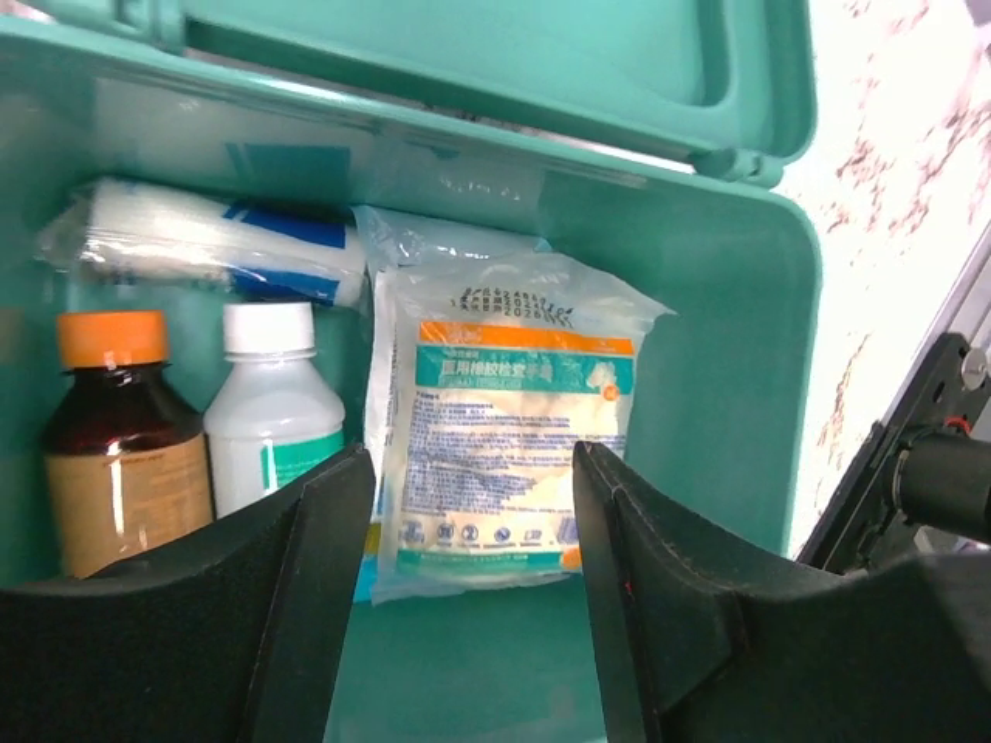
What's the sideways direction that gets the gripper clear of the wrapped roll at pixel (202, 246)?
[A] right
[B] left
A
Tell me: which way should the gripper move sideways to line up with the white bottle at pixel (274, 400), left or right?
[A] right
[B] left
B
In the direction the gripper is pointing, would moving 8.3 centimetres leave the fingertips short of the orange cap at pixel (113, 339)?
[A] Yes
[B] No
B
In the image, to move the wrapped roll at pixel (202, 246) to the flat gauze packet at pixel (504, 426), is the direction down or up?
[A] down
[B] up
A
For horizontal alignment with the stationary gripper, must the orange cap at pixel (113, 339) be moved to the left?
[A] No
[B] Yes
A
Which horizontal direction does the white bottle at pixel (274, 400) take toward the flat gauze packet at pixel (504, 426) in this image, right or left?
[A] left
[B] right
B
